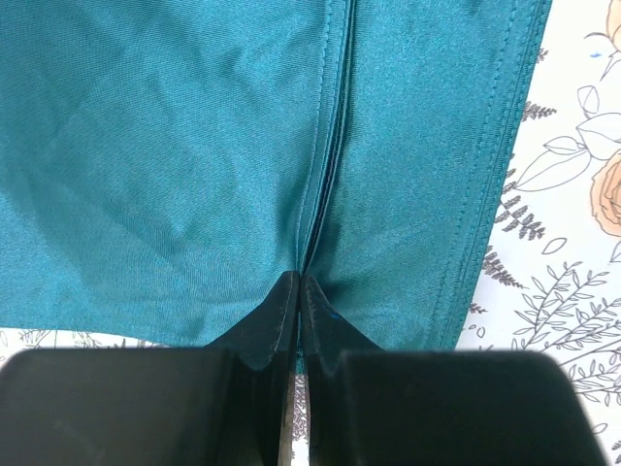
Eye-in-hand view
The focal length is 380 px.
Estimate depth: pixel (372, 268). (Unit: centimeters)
About 16.2 centimeters.

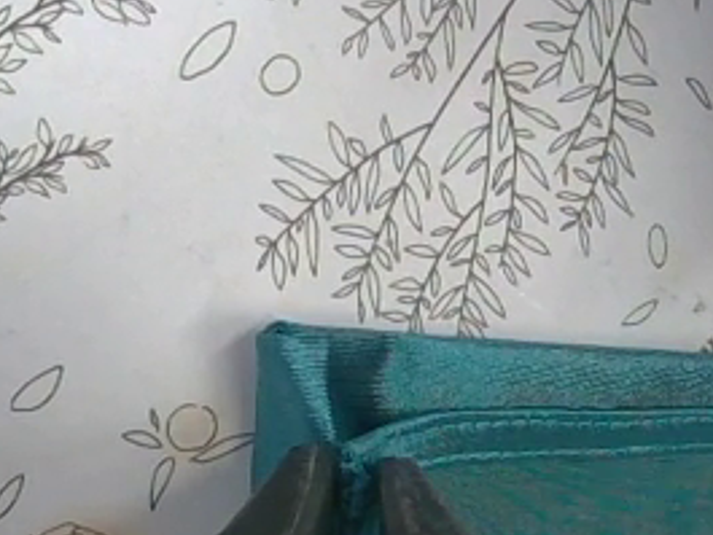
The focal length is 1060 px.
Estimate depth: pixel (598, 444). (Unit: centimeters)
About 17.8 centimeters.

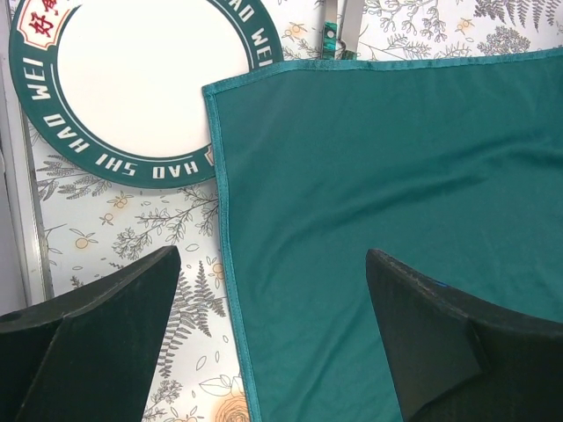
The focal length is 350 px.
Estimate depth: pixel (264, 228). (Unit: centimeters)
About 28.9 centimeters.

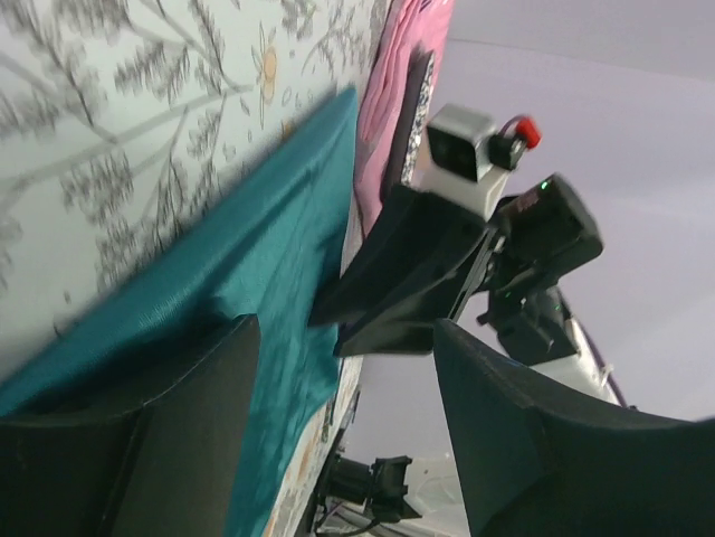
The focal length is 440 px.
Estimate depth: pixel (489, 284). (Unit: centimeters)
About 36.5 centimeters.

